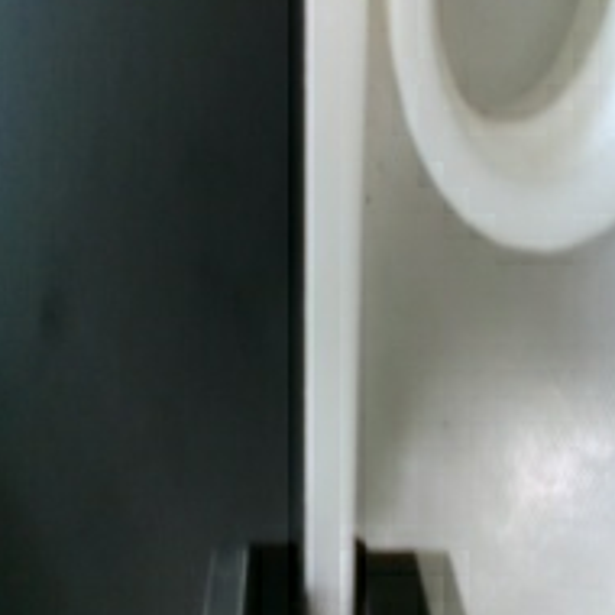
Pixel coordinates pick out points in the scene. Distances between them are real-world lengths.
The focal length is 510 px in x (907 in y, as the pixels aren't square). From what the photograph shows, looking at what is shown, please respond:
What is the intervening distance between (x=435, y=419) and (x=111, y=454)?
73mm

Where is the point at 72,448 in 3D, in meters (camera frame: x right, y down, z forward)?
(-0.054, 0.018, 0.116)

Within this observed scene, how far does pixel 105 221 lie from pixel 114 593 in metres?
0.052

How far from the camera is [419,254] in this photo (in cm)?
7.9

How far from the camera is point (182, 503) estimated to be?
0.114 m

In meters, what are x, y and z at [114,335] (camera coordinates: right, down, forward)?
(-0.042, 0.003, 0.109)

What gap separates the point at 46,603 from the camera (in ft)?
0.413

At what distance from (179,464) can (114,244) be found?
0.030m

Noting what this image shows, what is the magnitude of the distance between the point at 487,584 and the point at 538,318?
26 mm

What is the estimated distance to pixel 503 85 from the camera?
75 mm

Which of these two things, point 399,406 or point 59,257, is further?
point 59,257

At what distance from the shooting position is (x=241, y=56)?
0.095 meters

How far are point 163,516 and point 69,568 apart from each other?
27 millimetres

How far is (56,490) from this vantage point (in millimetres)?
119

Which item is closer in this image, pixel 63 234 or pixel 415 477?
pixel 415 477

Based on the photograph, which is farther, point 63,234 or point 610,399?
point 63,234

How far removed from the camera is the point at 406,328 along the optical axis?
8.1cm

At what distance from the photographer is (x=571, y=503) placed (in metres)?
0.083

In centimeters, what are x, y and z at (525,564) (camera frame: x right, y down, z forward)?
(3.6, 2.4, 8.5)

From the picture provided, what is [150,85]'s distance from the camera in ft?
0.321

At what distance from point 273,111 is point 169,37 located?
0.021 metres
